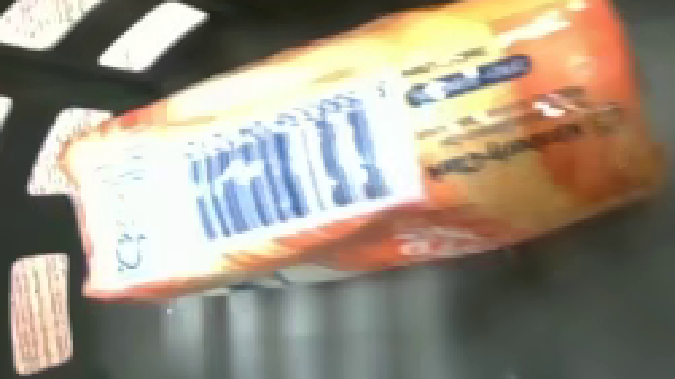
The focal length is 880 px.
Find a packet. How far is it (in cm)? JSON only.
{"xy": [431, 135], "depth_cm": 10.0}
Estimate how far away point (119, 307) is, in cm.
16.3
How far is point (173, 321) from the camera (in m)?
0.17
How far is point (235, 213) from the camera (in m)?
0.11
